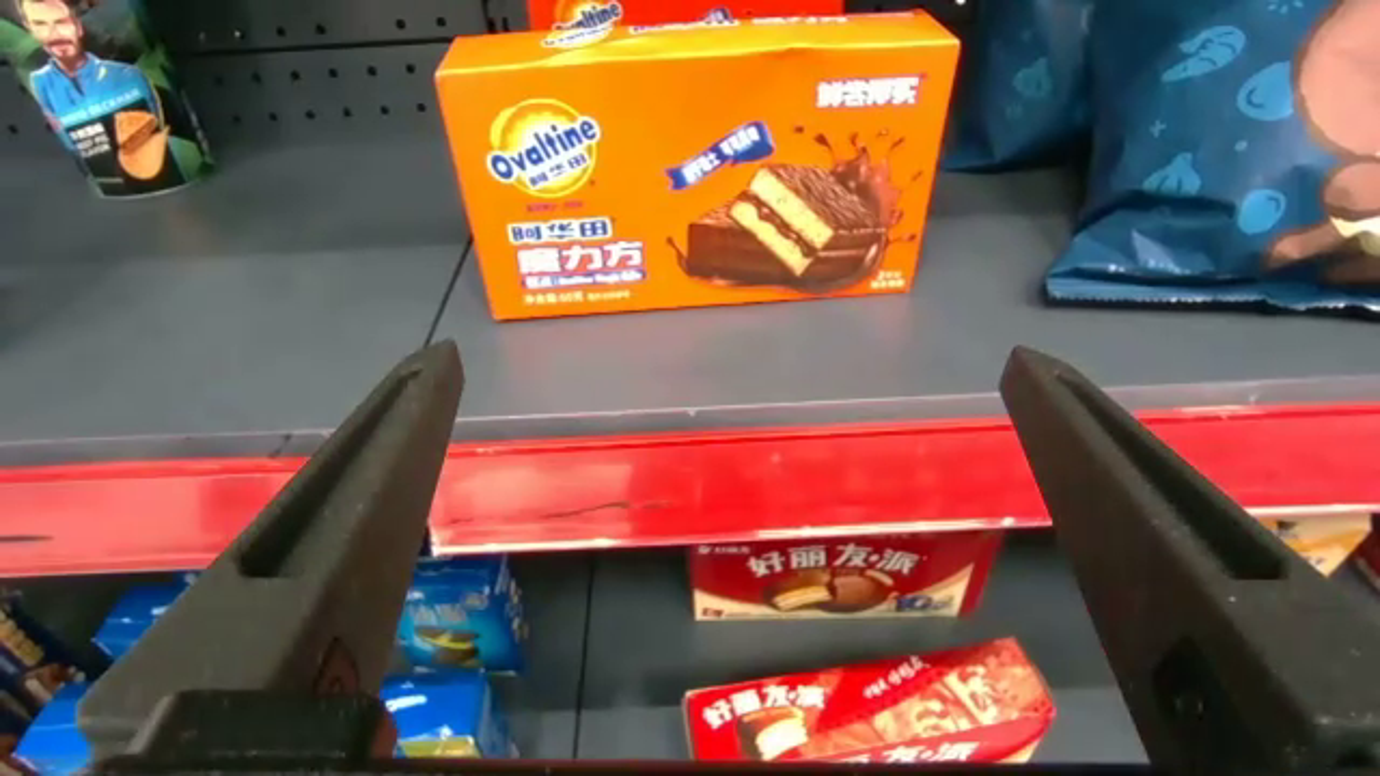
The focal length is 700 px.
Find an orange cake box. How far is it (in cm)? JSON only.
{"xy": [691, 162], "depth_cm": 25.8}
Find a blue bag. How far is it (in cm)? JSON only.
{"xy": [1208, 151], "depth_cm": 26.1}
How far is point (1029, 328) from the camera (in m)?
0.279
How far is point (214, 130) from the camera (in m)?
0.485
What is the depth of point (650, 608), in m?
0.654
